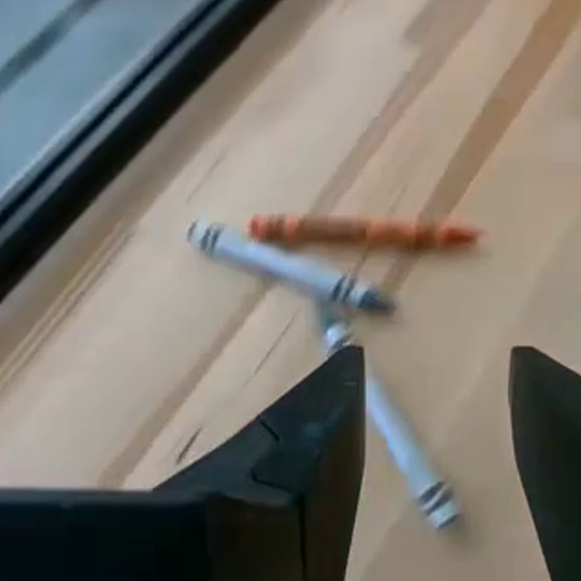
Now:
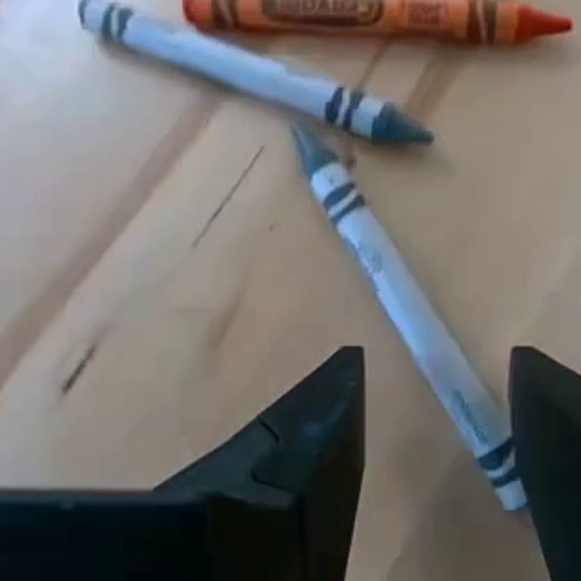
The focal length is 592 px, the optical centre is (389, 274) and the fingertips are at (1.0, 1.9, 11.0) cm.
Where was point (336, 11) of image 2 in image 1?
[340, 229]
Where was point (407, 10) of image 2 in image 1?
[383, 226]
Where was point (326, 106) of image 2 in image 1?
[334, 287]
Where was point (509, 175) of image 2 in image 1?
[443, 331]
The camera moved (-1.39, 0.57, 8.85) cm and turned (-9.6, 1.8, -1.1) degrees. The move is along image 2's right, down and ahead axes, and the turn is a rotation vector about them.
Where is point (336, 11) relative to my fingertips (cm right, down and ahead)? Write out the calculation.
Match in image 1: (340, 229)
Lens distortion: small
With the camera's turn undone = (340, 229) rotated by (9.6, -1.8, 1.1) degrees = (321, 126)
Shift in y = 126 − 11 = 115 px
Pixels from centre = 126 − 274 = -148 px
Depth = (focal length × move down − pixels from centre × move ahead) / shift = (592 × 0.57 − (-148) × 8.85) / 115 = (337.44 − (-1309.8)) / 115 = 1647.24 / 115 = 14.3 cm
Right of the camera = (x − centre x) × depth / focal length = (336 − 389) × 14.3 / 592 = -1.3 cm
Down from the camera = (y − centre y) × depth / focal length = (11 − 274) × 14.3 / 592 = -6.4 cm
Offset = (right, down, depth) − fingertips = (-1.3, -6.4, 14.3) − (1.0, 1.9, 11.0) = (-2.3, -8.3, 3.3) cm
Is that point where the fingertips would close? no
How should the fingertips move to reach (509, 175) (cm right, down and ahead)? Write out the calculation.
Match in image 1: (443, 331)
Lens distortion: small
With the camera's turn undone = (443, 331) rotated by (9.6, -1.8, 1.1) degrees = (424, 232)
Shift in x = 424 − 509 = -85 px
Pixels from centre = 424 − 389 = 35 px
Depth = (focal length × move right − pixels from centre × move ahead) / shift = (592 × (-1.39) − 35 × 8.85) / (-85) = (-822.88 − 309.75) / (-85) = -1132.63 / (-85) = 13.3 cm
Right of the camera = (x − centre x) × depth / focal length = (509 − 389) × 13.3 / 592 = 2.7 cm
Down from the camera = (y − centre y) × depth / focal length = (175 − 274) × 13.3 / 592 = -2.2 cm
Offset = (right, down, depth) − fingertips = (2.7, -2.2, 13.3) − (1.0, 1.9, 11.0) = (1.7, -4.1, 2.3) cm
Is that point where the fingertips would close? no
